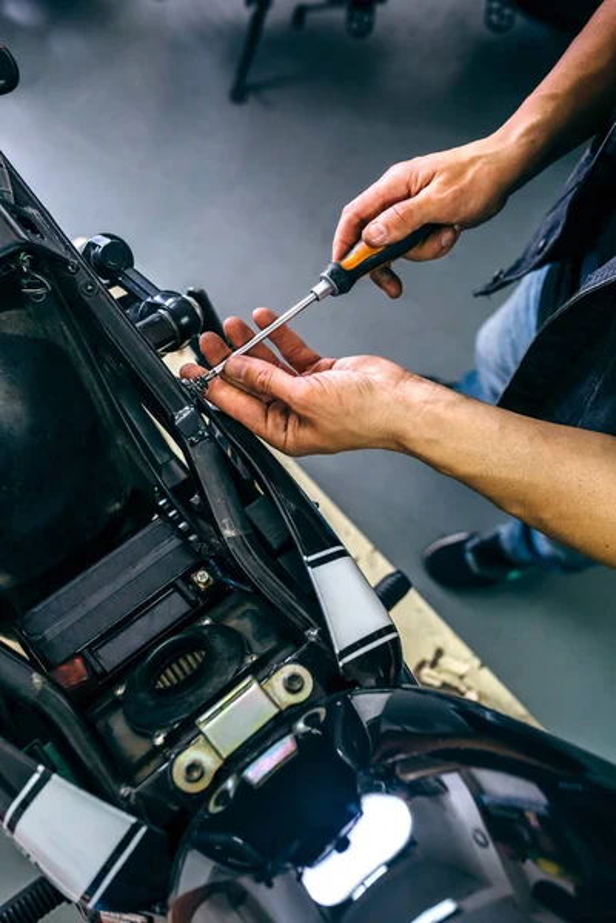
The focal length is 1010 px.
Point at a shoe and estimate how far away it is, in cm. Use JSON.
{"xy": [470, 562], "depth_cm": 197.5}
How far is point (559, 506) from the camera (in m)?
1.213
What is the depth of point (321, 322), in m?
2.354
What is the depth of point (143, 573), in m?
1.157
